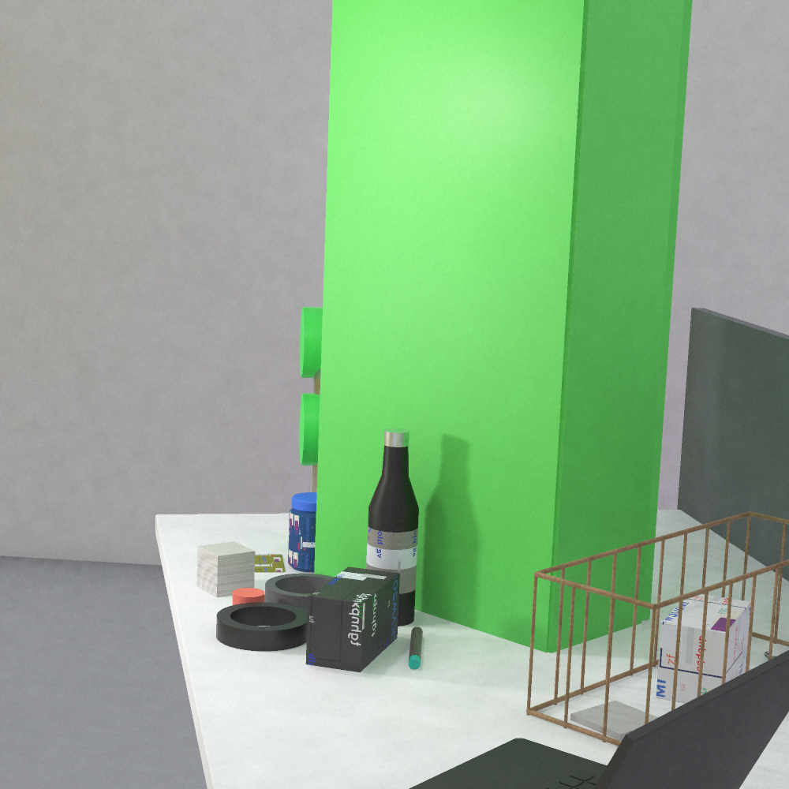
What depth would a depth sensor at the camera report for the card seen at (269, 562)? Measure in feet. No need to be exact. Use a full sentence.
The camera is separated from the card seen at (269, 562) by 7 ft.
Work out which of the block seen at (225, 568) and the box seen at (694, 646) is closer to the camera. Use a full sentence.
In the depth comparison of the block seen at (225, 568) and the box seen at (694, 646), the closer one is the box.
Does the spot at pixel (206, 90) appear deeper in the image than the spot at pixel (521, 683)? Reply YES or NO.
YES
